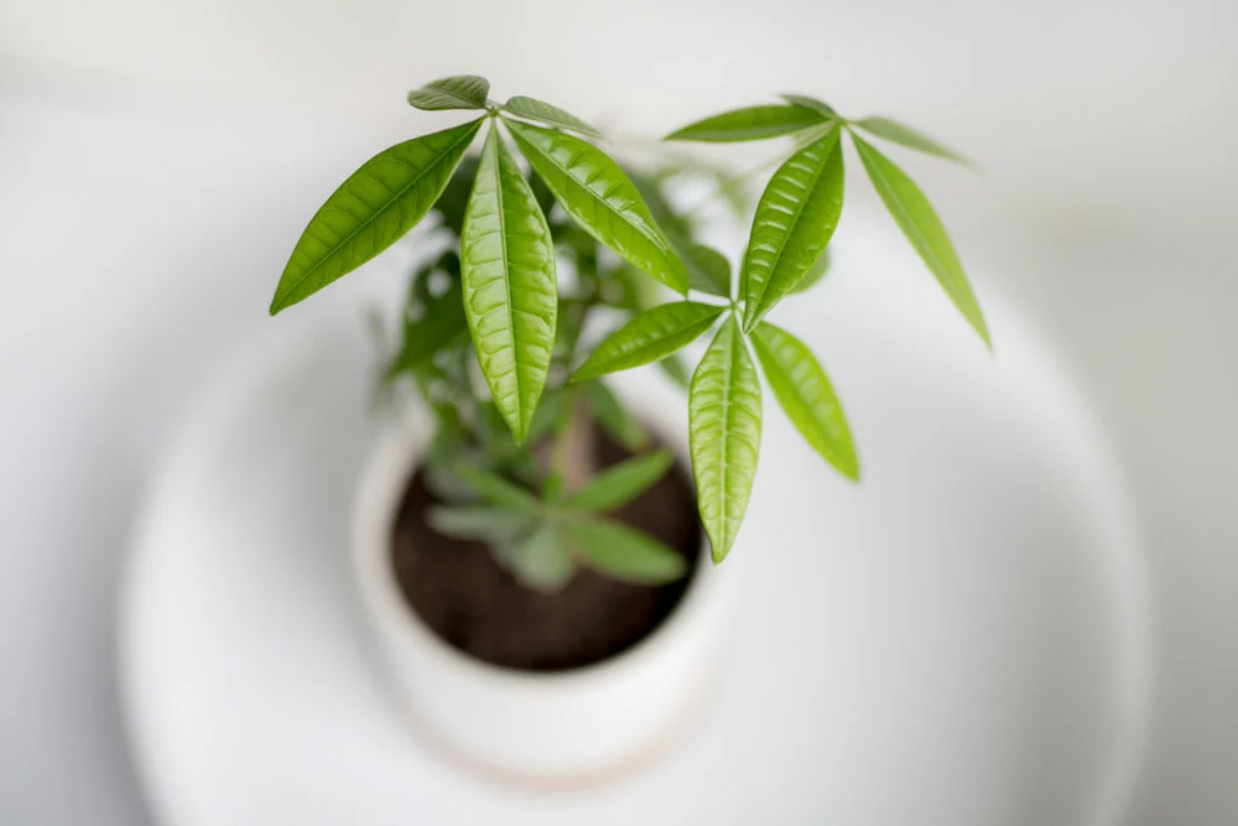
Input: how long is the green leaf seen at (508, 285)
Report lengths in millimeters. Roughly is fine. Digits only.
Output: 82
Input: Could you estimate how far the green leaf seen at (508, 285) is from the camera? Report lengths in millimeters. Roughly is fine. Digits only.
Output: 398
